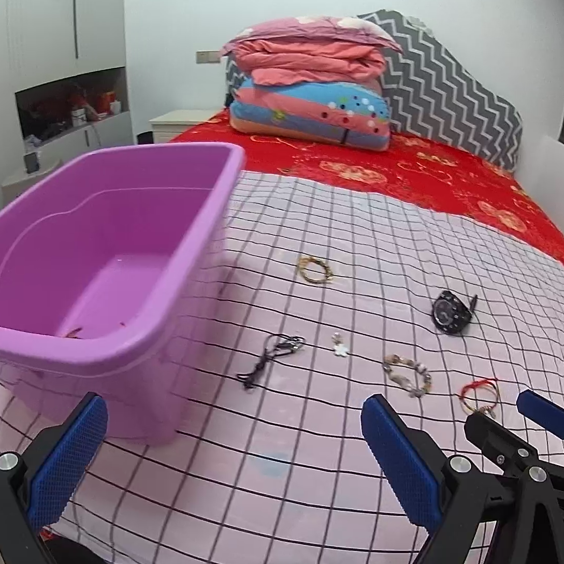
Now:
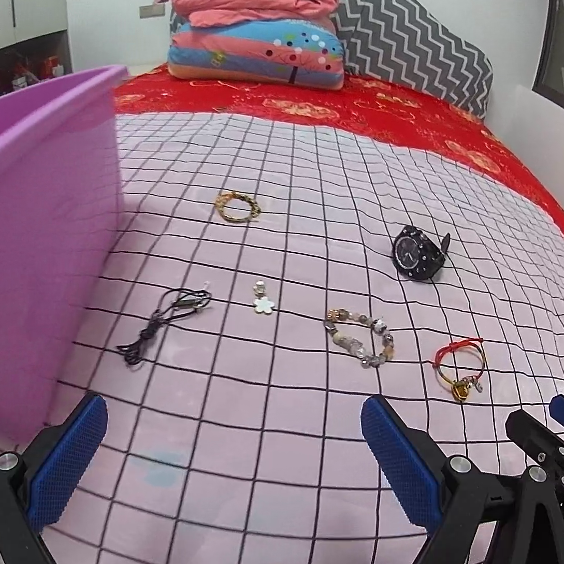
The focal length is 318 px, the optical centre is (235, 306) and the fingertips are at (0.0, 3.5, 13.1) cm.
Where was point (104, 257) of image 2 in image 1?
[215, 304]
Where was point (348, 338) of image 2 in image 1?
[400, 376]
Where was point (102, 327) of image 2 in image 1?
[220, 359]
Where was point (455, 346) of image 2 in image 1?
[476, 384]
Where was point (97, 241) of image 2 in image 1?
[210, 290]
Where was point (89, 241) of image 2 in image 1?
[205, 290]
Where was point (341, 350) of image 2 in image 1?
[395, 384]
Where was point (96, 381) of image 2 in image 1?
[219, 400]
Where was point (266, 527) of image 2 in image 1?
[345, 504]
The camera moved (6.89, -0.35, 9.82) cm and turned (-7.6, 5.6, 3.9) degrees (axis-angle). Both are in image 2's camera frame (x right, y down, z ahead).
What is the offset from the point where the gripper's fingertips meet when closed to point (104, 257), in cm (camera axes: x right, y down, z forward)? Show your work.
Match in image 1: (215, 304)
Lens distortion: too large to triangulate
Estimated depth: about 31.4 cm
Right of the camera: about -13.8 cm
Down from the camera: about -5.1 cm
From the fingertips = (right, down, depth) - fingertips = (-13.8, -5.1, 31.4) - (0.0, 3.5, 13.1) = (-13.8, -8.6, 18.3) cm
Between the fingers? no
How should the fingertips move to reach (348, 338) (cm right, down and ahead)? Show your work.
Match in image 1: (400, 376)
Lens distortion: too large to triangulate
Estimated depth: about 27.3 cm
Right of the camera: about 10.2 cm
Down from the camera: about 2.9 cm
From the fingertips = (right, down, depth) - fingertips = (10.2, 2.9, 27.3) - (0.0, 3.5, 13.1) = (10.2, -0.6, 14.2) cm
Between the fingers? no
